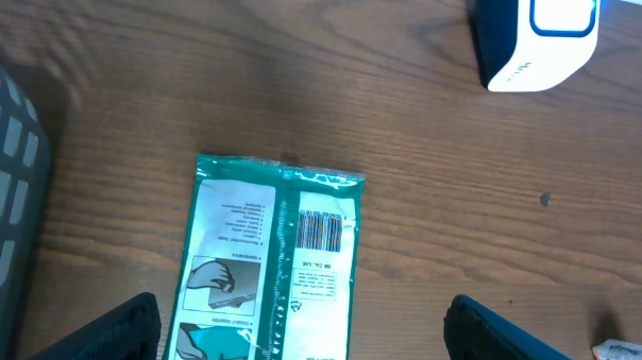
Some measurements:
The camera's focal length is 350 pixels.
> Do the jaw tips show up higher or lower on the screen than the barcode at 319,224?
lower
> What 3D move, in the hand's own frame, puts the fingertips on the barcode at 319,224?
right by 1.2 centimetres, down by 7.4 centimetres and forward by 16.7 centimetres
